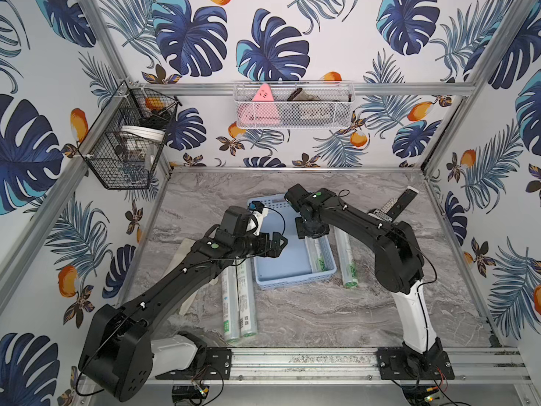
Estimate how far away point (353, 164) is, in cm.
129.0
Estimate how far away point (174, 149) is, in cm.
120.2
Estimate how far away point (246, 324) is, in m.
0.787
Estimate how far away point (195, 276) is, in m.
0.529
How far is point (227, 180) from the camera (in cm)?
120.3
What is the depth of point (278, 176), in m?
1.223
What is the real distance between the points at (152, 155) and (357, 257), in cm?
74.9
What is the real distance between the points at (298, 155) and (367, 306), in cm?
68.2
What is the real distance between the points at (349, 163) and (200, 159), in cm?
68.8
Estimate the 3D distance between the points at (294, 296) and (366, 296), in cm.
23.1
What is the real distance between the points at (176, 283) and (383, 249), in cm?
39.5
